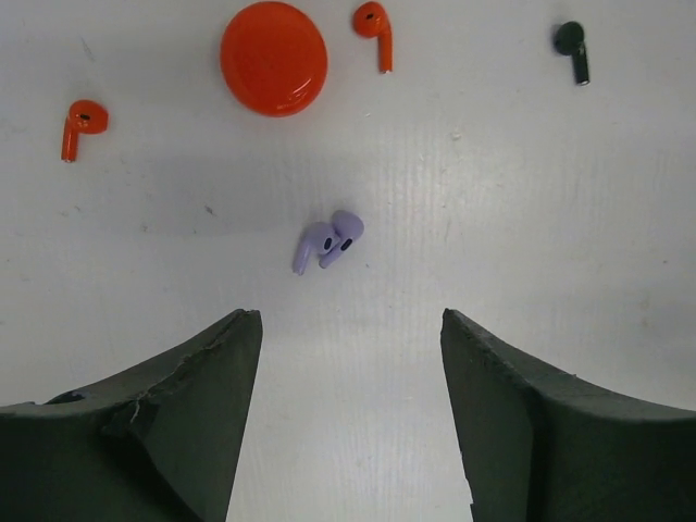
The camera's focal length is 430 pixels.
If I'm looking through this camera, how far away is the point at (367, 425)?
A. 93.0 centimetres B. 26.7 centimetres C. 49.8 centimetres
B
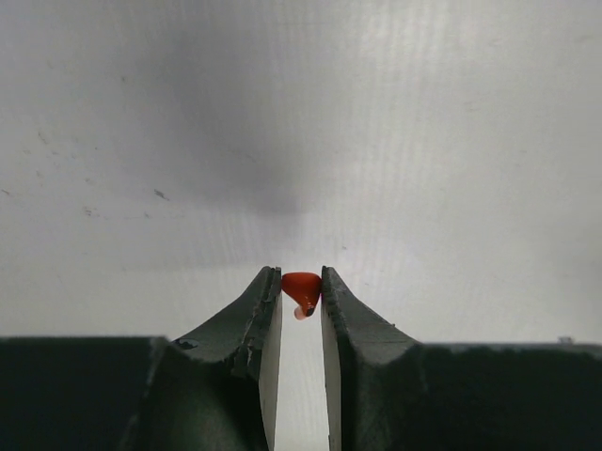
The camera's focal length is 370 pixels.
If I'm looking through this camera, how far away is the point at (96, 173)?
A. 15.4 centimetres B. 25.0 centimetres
A
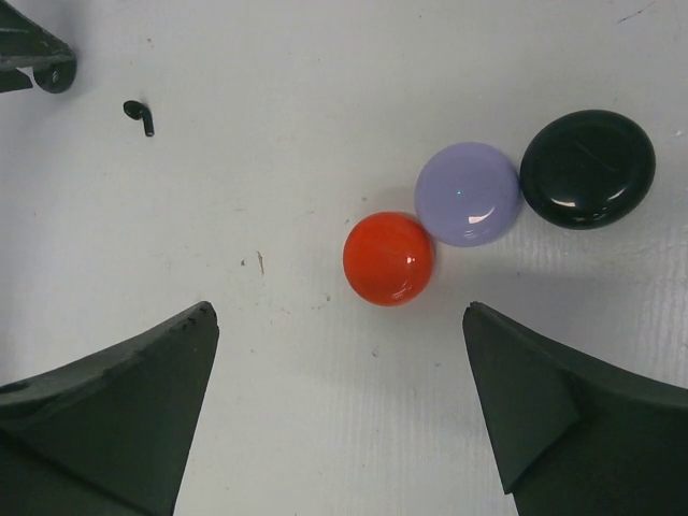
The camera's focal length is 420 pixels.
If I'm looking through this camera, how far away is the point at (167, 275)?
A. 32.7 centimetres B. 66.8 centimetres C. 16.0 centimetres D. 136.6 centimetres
A
